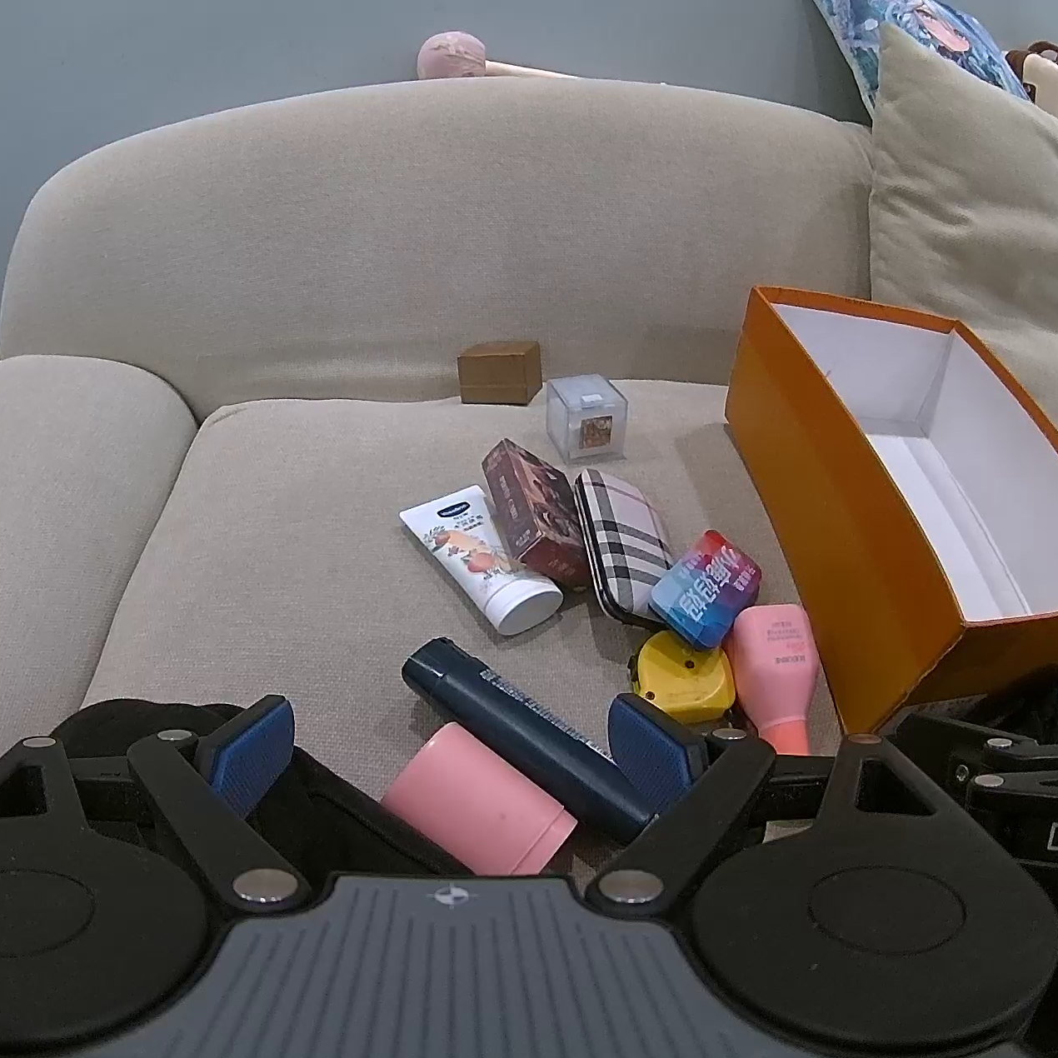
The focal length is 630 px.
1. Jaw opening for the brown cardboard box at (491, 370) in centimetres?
Looks like 7.0 cm.
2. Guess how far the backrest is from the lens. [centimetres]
About 50.8 cm.
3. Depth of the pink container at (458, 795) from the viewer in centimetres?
Roughly 23.1 cm.
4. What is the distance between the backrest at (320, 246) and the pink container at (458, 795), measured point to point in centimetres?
Close to 47.8 cm.
